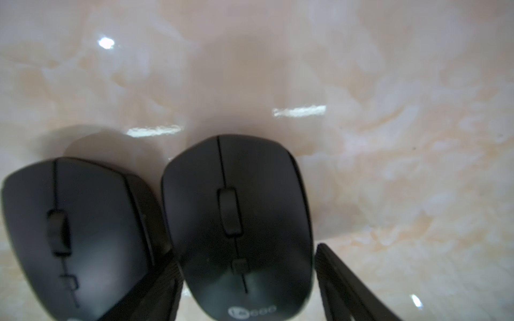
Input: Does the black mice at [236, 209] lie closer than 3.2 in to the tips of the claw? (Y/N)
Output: Y
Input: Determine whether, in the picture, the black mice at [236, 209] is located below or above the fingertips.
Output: above
